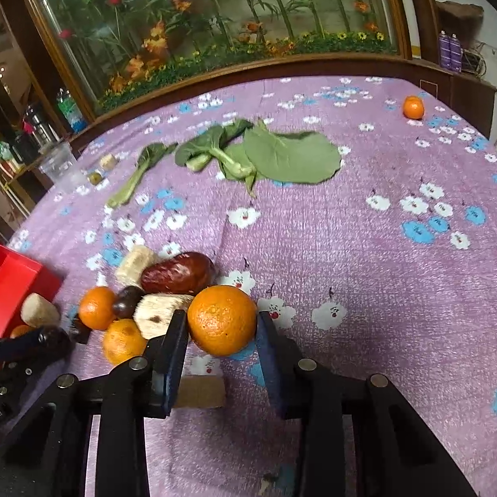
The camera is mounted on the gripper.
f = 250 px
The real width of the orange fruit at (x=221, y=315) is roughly 1.3 inches.
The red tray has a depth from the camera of 10.3 inches.
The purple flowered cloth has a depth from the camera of 5.1 inches.
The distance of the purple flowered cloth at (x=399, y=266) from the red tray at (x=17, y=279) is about 16.9 inches.
